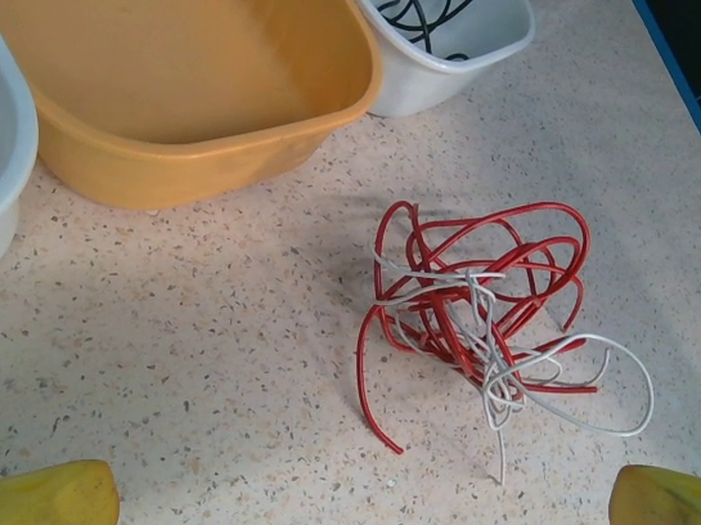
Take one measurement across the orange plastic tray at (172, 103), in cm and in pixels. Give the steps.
Real span ≈ 13.1 cm
Edges: (36, 104), (369, 104)
Span in the image = 369 − 36 = 333 px
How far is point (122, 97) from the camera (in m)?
0.242
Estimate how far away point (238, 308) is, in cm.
23.7
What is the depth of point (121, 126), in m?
0.236
